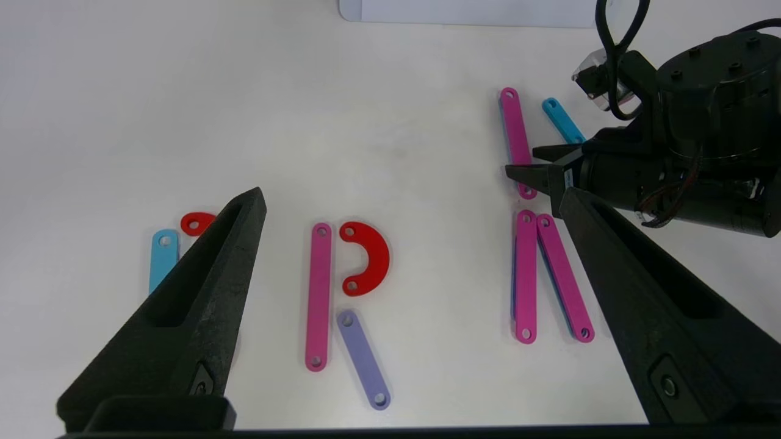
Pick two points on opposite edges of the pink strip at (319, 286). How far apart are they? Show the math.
Real span ≈ 12.9 cm
Opposite edges: (315, 371), (322, 223)
Span in the image = √((322 - 315)² + (371 - 223)²) = 148 px
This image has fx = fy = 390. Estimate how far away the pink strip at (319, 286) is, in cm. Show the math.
Distance from the camera = focal length · real span / span in the image = 390 · 12.9 / 148 = 34.0 cm
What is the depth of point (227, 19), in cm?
42.2
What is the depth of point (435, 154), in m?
0.415
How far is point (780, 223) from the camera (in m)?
0.256
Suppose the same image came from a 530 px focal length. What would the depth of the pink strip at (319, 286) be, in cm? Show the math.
Distance from the camera = focal length · real span / span in the image = 530 · 12.9 / 148 = 46.2 cm
